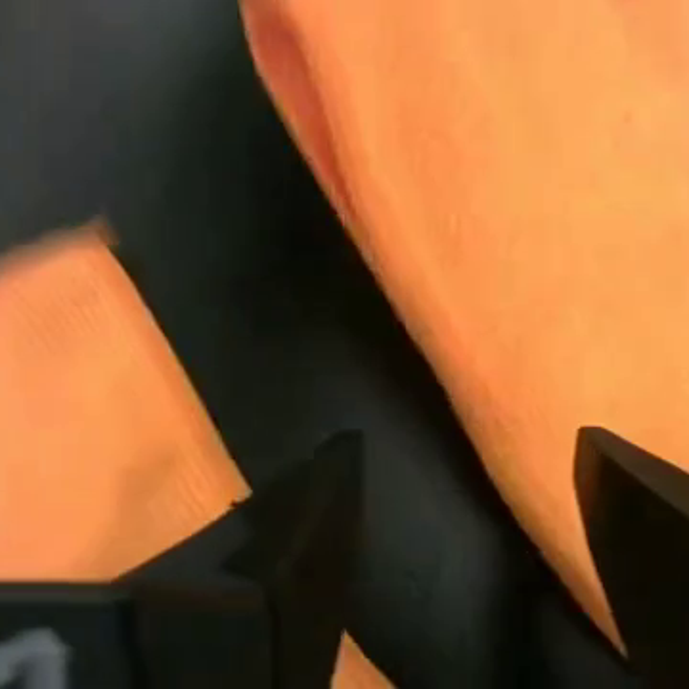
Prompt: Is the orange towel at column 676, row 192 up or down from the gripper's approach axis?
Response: Up.

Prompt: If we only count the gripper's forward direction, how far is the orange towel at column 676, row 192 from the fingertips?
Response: 6.8 centimeters.

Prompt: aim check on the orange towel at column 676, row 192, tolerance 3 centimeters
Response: No.

